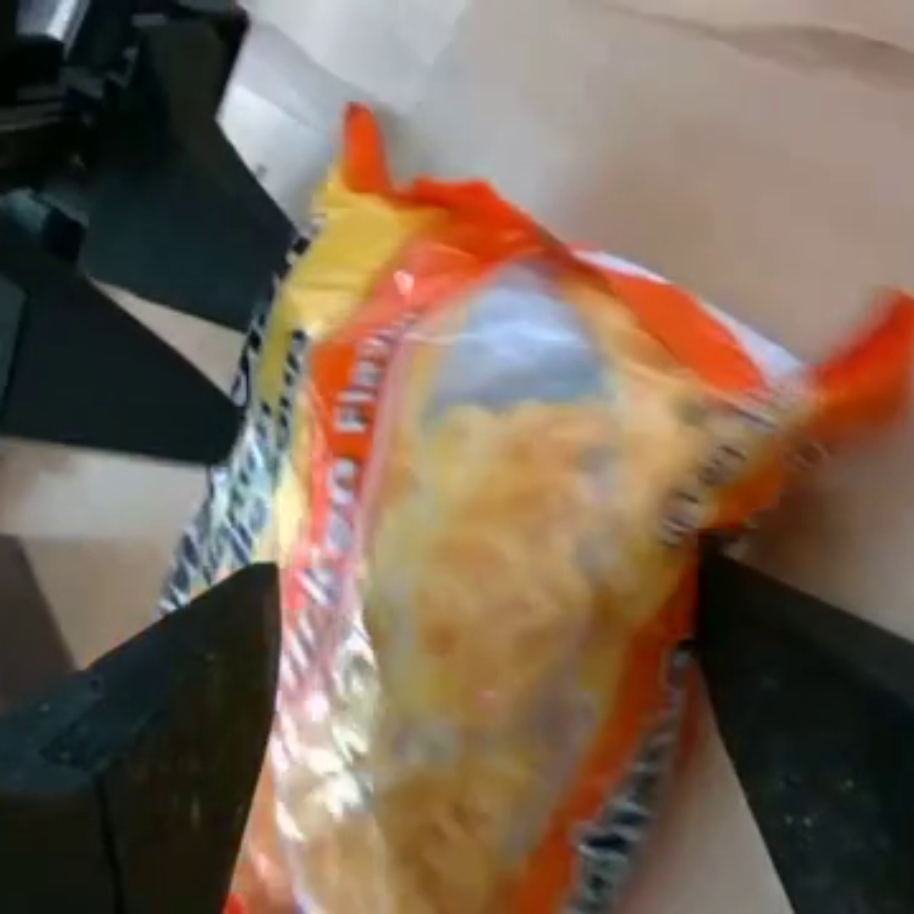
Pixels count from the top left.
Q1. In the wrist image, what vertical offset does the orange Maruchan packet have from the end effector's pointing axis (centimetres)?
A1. Up: 2.4 cm

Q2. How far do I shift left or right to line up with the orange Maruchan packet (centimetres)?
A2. Right: 0.3 cm

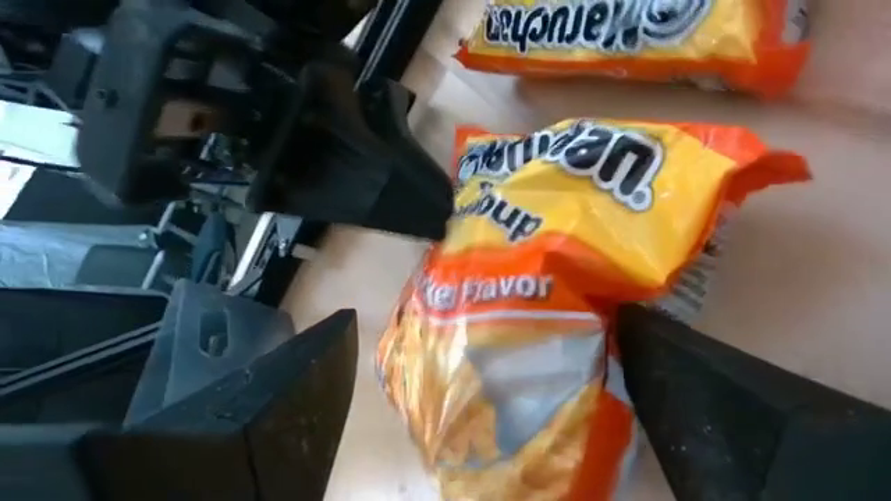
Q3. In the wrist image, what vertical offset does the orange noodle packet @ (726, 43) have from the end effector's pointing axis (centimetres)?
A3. Up: 6.5 cm

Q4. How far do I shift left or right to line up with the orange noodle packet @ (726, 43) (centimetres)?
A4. Right: 5.7 cm

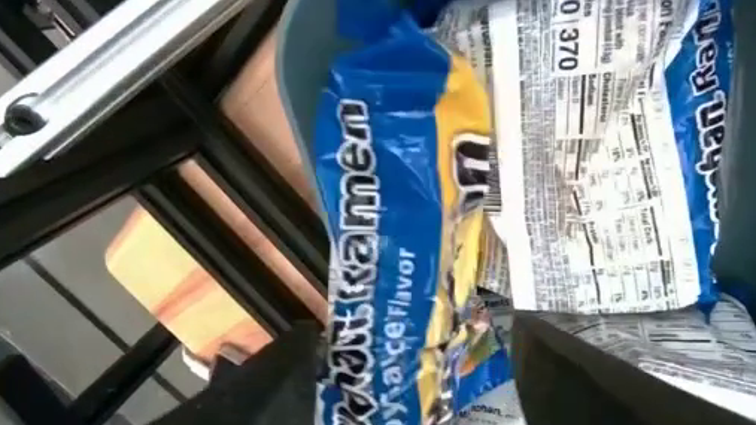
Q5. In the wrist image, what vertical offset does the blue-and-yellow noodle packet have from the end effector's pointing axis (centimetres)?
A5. Down: 0.1 cm

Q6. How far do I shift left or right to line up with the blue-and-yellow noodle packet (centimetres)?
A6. Right: 0.2 cm

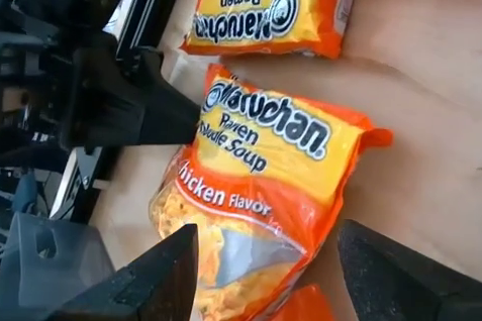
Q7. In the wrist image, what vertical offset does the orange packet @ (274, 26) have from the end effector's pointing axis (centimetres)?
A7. Up: 7.2 cm

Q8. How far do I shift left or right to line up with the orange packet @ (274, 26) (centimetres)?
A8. Right: 0.9 cm

